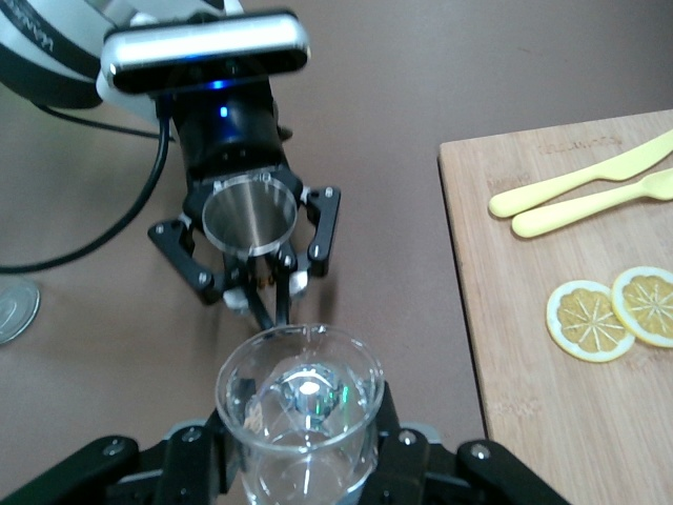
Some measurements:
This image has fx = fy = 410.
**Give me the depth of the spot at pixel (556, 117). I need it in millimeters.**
389

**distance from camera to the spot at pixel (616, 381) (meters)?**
0.268

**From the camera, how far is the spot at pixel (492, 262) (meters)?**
0.320

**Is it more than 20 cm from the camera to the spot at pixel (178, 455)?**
No.

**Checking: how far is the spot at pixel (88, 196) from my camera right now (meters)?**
0.460

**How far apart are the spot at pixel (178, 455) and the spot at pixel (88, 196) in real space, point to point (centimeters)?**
44.5

